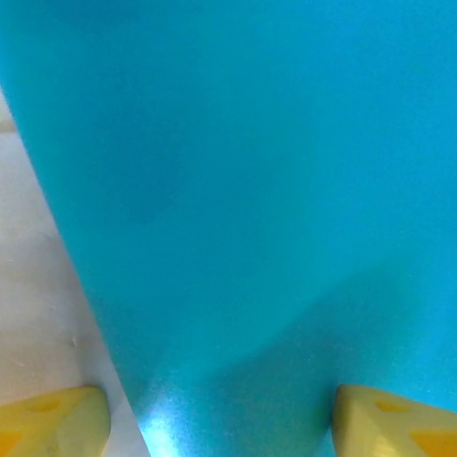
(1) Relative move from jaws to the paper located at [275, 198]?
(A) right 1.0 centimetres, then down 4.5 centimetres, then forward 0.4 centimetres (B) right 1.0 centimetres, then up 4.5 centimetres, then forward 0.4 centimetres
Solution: B
